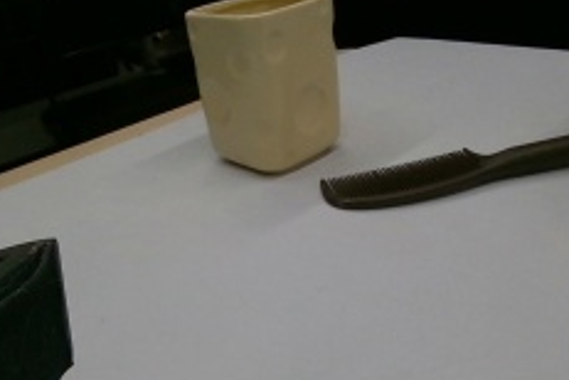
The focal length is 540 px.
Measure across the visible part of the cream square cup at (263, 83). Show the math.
Physical size: about 9.7 cm
Edges: (201, 92), (335, 73)
Apparent size = sqrt((335 - 201)^2 + (92 - 73)^2) = 135 px
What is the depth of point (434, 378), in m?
0.21
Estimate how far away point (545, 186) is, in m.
0.34
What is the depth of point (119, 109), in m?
1.29
